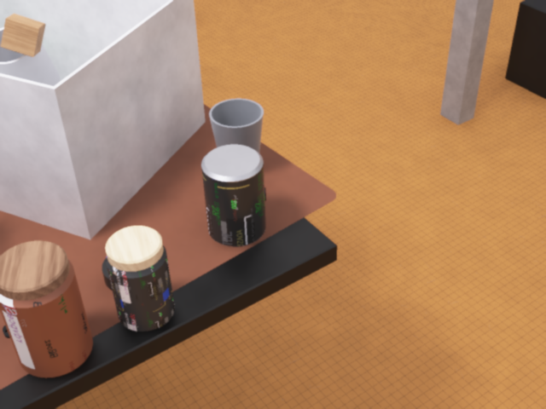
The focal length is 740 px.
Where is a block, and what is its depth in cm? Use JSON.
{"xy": [23, 35], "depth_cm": 98.2}
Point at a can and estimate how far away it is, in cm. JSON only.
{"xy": [234, 194], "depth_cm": 87.2}
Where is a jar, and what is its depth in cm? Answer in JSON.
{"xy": [43, 309], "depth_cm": 71.2}
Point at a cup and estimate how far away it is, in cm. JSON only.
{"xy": [237, 117], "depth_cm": 103.9}
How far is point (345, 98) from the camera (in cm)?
235.8
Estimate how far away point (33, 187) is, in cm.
93.2
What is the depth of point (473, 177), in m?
2.02
